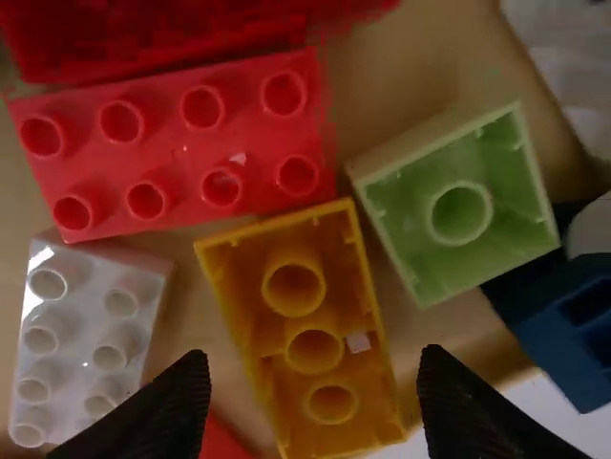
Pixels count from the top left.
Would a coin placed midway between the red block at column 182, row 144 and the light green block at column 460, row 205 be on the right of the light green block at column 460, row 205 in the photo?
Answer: no
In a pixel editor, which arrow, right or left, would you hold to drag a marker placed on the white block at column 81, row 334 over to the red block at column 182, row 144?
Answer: right
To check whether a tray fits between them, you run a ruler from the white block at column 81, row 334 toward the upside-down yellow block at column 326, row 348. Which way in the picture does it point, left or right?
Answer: right
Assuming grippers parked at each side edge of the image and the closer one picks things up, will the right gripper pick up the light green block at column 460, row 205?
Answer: yes
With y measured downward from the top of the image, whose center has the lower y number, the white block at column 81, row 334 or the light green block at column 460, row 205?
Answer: the light green block
